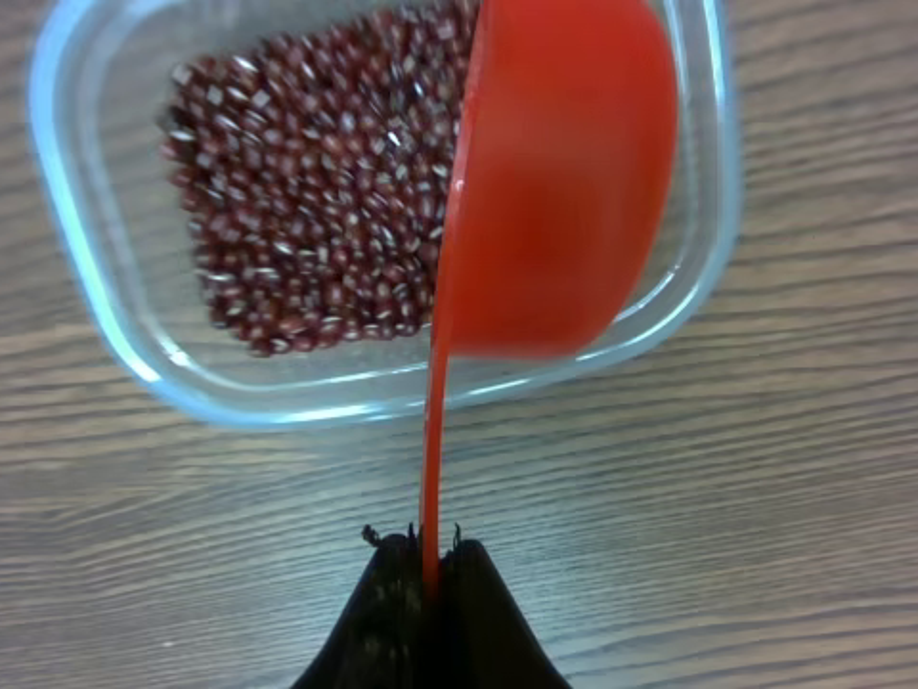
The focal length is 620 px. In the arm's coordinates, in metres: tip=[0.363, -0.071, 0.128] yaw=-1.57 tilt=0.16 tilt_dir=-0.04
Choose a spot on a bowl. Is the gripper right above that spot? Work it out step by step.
Bowl: pixel (327, 389)
Going straight down, the gripper lands at: (447, 338)
Gap right in the picture ≈ -0.031 m
Gap up in the picture ≈ 0.004 m
Picture right, in the arm's axes = (cos(yaw), sin(yaw)) = (cos(-1.57), sin(-1.57)) = (0.001, -1.000)
Picture up, in the arm's axes = (-sin(yaw), cos(yaw)) = (1.000, 0.001)
Move = gap right · picture right + gap up · picture up = -0.031 · (0.001, -1.000) + 0.004 · (1.000, 0.001) = (0.004, 0.031) m
Goal = tip + move = (0.363, -0.071) + (0.004, 0.031) = (0.367, -0.040) m
Distance to move = √(0.004² + 0.031²) = 0.031 m
Lined up (within 0.02 m)? 0.031 ≥ 0.02, so no
